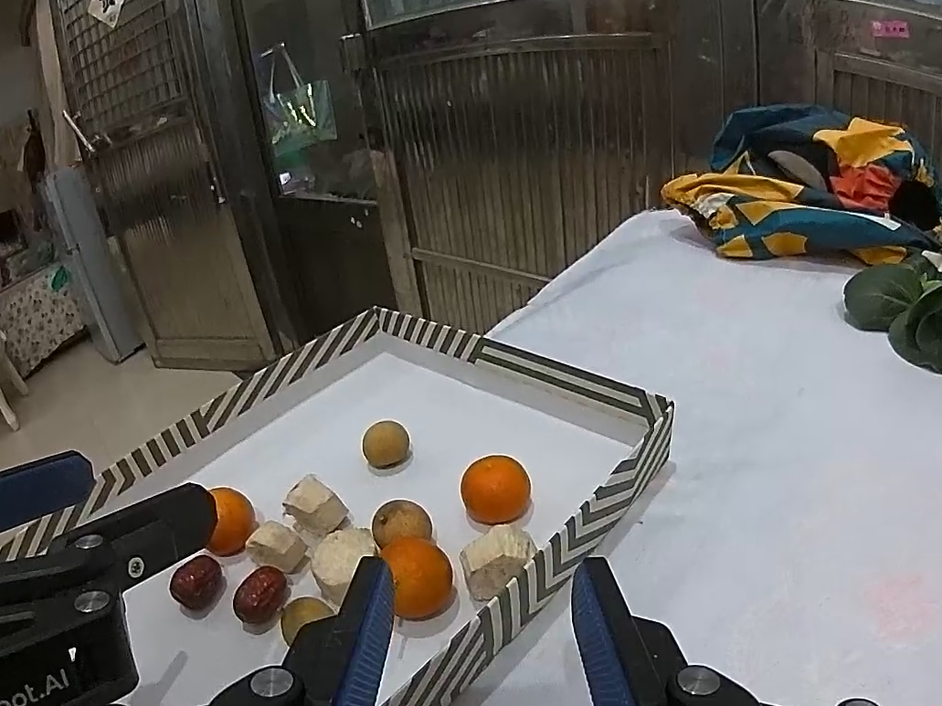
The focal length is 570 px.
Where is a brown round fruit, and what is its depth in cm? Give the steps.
Pixel: (400, 519)
Edges: (372, 526), (428, 516)
Apparent size = √((428 - 372)² + (526 - 516)²) = 57 px
Actual size ≈ 2.5 cm
Depth = focal length × actual size / apparent size = 570 × 2.5 / 57 = 25.0 cm
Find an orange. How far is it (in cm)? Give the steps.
Pixel: (496, 482)
Edges: (460, 489), (530, 489)
Apparent size = 530 - 460 = 70 px
Actual size ≈ 3.1 cm
Depth = focal length × actual size / apparent size = 570 × 3.1 / 70 = 25.2 cm
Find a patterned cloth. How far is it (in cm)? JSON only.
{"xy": [776, 148], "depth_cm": 51.8}
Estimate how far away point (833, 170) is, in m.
0.464
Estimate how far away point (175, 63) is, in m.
1.337
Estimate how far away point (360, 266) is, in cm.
159.9
